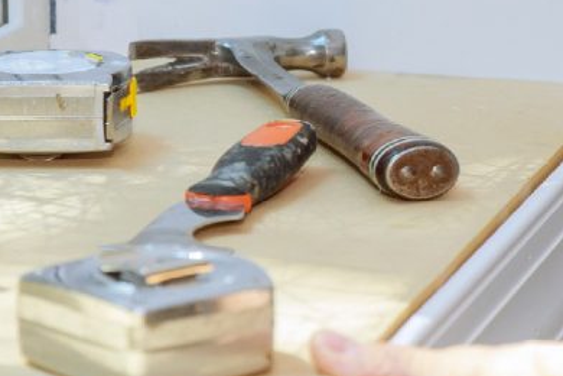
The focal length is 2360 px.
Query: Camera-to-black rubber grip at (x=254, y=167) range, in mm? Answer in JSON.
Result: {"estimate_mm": 1058}
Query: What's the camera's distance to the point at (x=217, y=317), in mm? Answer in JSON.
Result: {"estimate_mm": 863}
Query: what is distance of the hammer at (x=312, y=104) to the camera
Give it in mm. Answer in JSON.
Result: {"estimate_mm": 1175}
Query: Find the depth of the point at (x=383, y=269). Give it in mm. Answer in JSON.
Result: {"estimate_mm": 994}
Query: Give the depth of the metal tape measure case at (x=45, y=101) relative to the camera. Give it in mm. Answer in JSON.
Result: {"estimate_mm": 1112}
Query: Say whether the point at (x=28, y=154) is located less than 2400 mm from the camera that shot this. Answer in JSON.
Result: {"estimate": true}
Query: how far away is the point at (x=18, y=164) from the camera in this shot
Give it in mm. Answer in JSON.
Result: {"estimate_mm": 1126}
